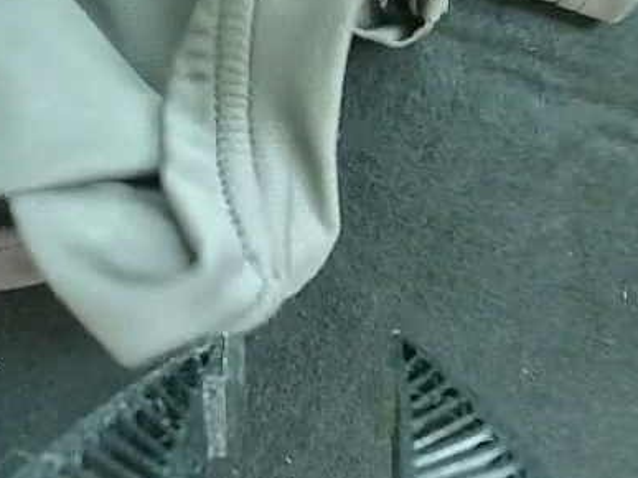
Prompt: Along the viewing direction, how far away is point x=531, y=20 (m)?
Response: 0.203 m.

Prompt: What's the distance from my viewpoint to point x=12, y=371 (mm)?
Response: 191 mm.

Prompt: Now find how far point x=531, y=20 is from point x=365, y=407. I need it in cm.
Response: 11.5 cm.

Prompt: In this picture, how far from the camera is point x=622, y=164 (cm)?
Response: 21.3 cm.

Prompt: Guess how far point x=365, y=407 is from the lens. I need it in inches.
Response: 8.2 in.

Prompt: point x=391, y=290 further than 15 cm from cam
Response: Yes.

